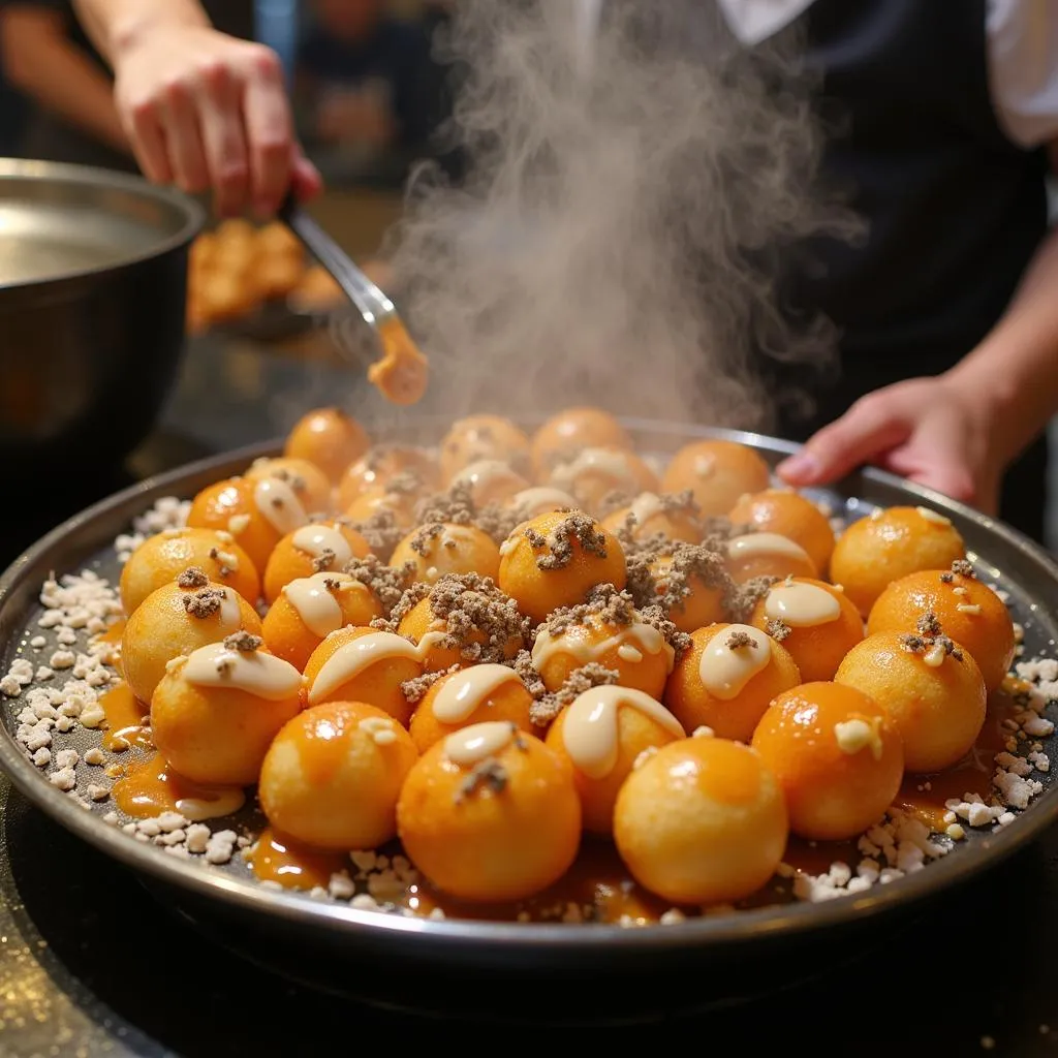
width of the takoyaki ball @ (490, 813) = 4.4 cm
